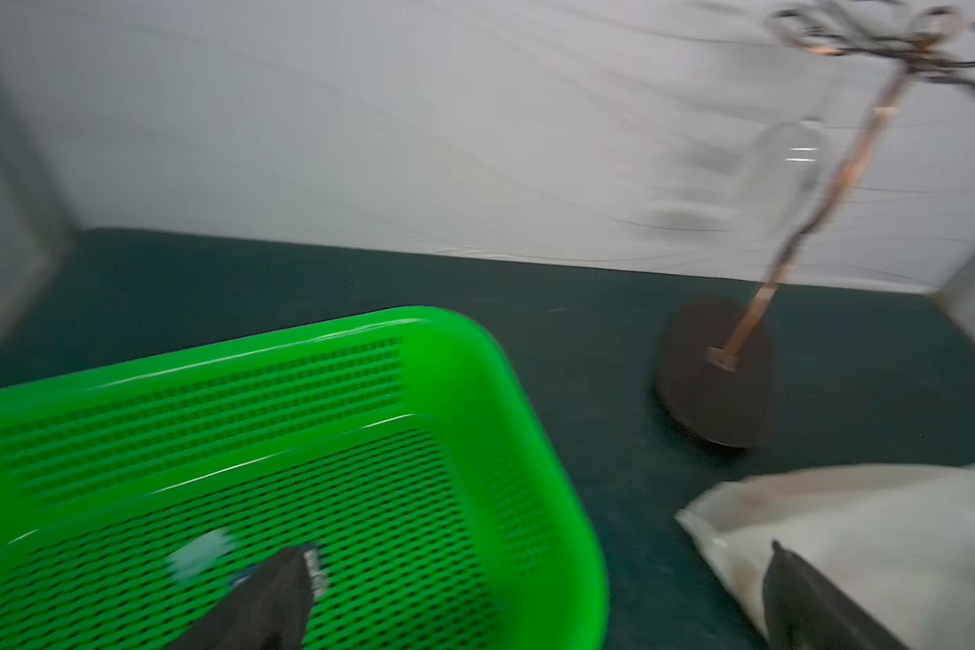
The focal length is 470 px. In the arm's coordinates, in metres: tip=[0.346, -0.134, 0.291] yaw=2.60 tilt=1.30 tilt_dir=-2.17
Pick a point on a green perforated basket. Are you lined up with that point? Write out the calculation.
Green perforated basket: pixel (546, 461)
Spot straight below the gripper: below the picture
Gap right in the picture ≈ 0.042 m
Gap up in the picture ≈ 0.122 m
Picture right, in the arm's axes = (cos(yaw), sin(yaw)) = (cos(2.60), sin(2.60)) = (-0.857, 0.516)
Picture up, in the arm's axes = (-sin(yaw), cos(yaw)) = (-0.516, -0.857)
Move = gap right × picture right + gap up × picture up = 0.042 × (-0.857, 0.516) + 0.122 × (-0.516, -0.857) = (-0.099, -0.083) m
Goal = tip + move = (0.346, -0.134) + (-0.099, -0.083) = (0.247, -0.217) m
Length of the move = √((-0.099)² + (-0.083)²) = 0.129 m
Lined up (within 0.02 m)? 0.129 ≥ 0.02, so no
